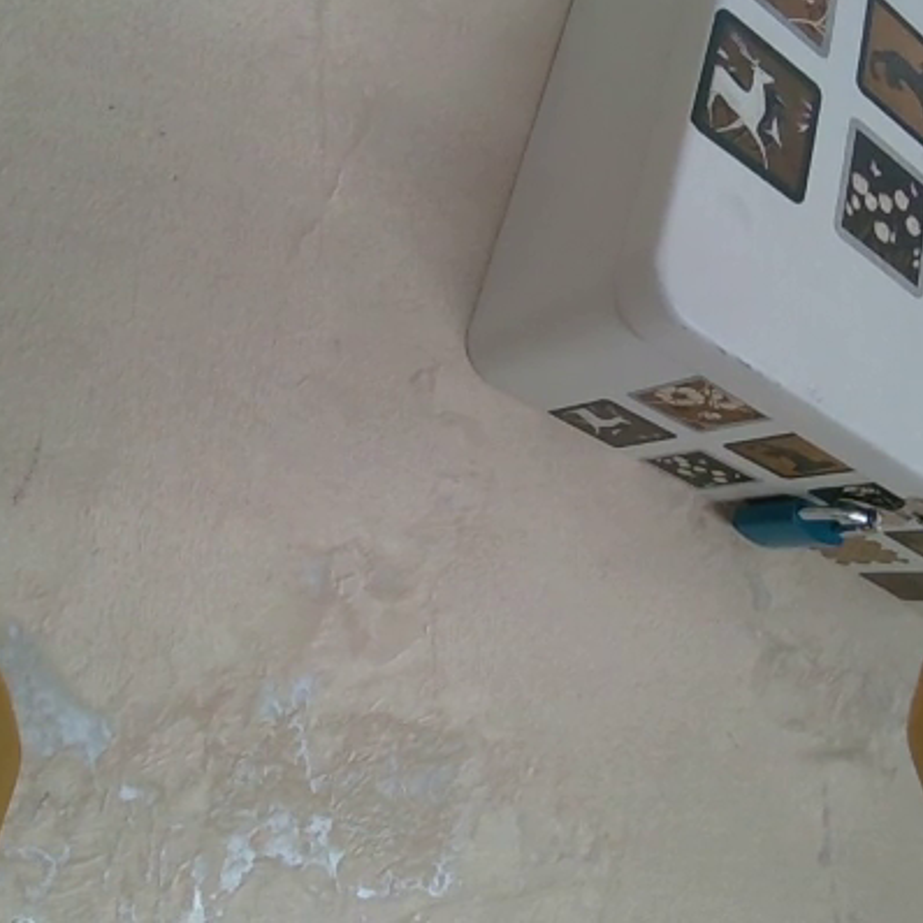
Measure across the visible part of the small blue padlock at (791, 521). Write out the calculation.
True span ≈ 4.4 cm
Edge pixels: (733, 521), (877, 521)
Span in the image = 877 - 733 = 144 px
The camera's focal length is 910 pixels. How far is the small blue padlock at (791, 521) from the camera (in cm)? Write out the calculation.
Depth = focal length · true span / span in the image = 910 · 4.4 / 144 = 27.8 cm
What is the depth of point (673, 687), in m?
0.282
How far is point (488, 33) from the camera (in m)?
0.298
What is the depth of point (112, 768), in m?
0.197
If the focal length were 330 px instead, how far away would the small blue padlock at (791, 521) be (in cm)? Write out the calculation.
Depth = focal length · true span / span in the image = 330 · 4.4 / 144 = 10.1 cm
